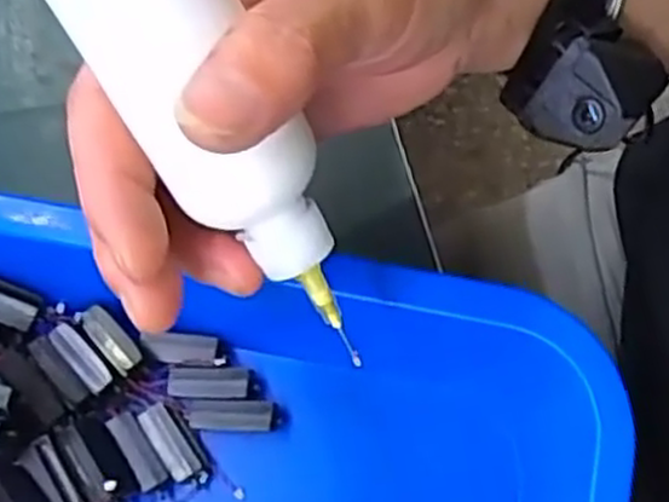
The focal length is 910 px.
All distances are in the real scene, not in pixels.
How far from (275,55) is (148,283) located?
61 mm

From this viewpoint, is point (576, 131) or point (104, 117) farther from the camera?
point (576, 131)

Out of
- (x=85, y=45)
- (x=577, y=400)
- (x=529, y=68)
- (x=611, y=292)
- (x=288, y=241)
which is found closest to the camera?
(x=85, y=45)

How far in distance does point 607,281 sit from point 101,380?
265mm

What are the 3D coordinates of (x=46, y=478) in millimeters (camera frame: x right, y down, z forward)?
(-88, 70, 290)

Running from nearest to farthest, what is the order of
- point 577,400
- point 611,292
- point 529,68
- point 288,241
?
1. point 288,241
2. point 577,400
3. point 529,68
4. point 611,292

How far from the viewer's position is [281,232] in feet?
0.73

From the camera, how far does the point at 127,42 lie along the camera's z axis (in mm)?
200

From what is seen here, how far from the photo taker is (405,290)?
278 mm

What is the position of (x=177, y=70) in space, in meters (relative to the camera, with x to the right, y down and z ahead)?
(-0.034, -0.040, 0.202)

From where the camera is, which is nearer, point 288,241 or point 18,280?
point 288,241

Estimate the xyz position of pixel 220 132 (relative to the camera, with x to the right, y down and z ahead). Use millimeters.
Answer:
(-22, -24, 182)

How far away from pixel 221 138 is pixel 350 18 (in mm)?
44

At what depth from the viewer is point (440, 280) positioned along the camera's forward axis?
0.910 feet

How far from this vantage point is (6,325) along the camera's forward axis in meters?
0.31

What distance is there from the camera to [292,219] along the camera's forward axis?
0.22 metres

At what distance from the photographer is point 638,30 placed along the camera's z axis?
1.081ft

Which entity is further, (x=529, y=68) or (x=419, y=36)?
(x=529, y=68)

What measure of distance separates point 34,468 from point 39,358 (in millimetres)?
36

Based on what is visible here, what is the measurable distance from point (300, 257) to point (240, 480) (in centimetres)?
11.2

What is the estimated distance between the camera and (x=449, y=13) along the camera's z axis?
240 mm

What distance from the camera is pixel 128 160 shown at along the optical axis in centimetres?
21.2

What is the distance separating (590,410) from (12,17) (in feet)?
0.88
